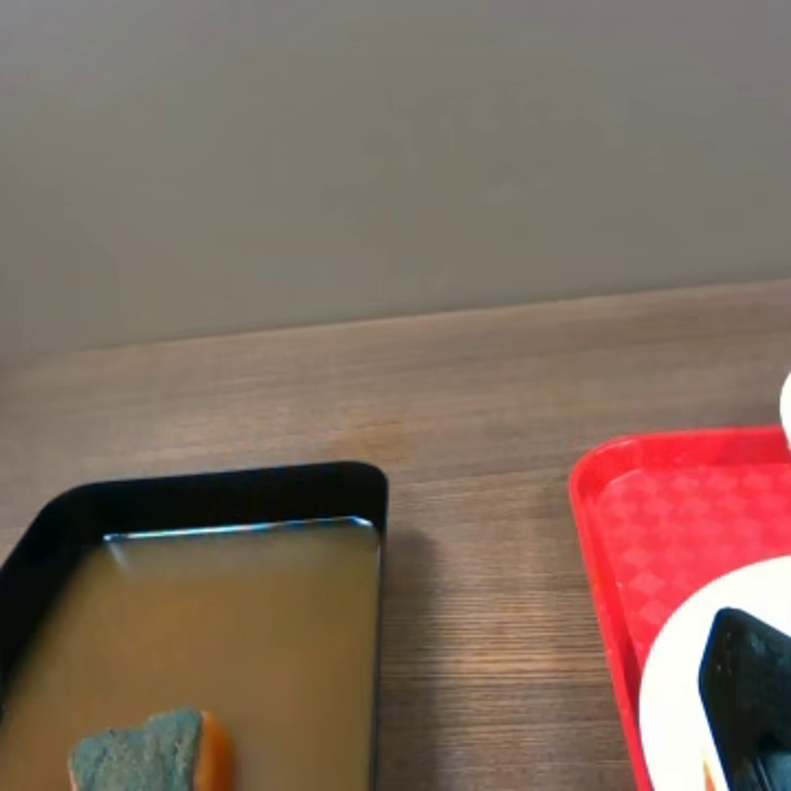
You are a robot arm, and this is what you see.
What's the left-right separation from the fingertips to the tray near (x=695, y=504)? I need it in mm. Tell me briefly. That's 174 mm to the right.
How far ahead, along the approach direction, is the tray near (x=695, y=504) from the gripper fingers? I need it in mm. Tell me briefly. 225 mm forward.
